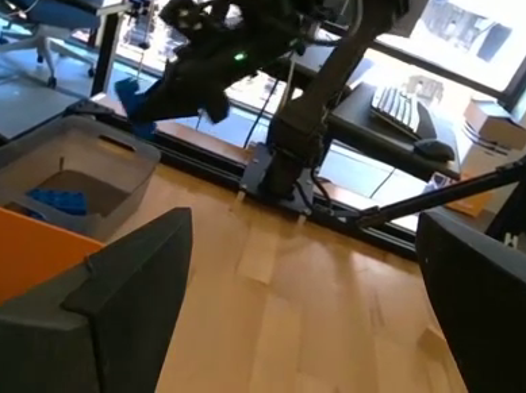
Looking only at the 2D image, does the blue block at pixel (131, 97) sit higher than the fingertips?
yes
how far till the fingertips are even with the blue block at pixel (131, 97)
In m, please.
about 0.382 metres
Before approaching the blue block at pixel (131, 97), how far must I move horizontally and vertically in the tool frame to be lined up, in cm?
left: 16.2 centimetres, down: 5.2 centimetres
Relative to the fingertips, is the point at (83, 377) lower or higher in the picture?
lower
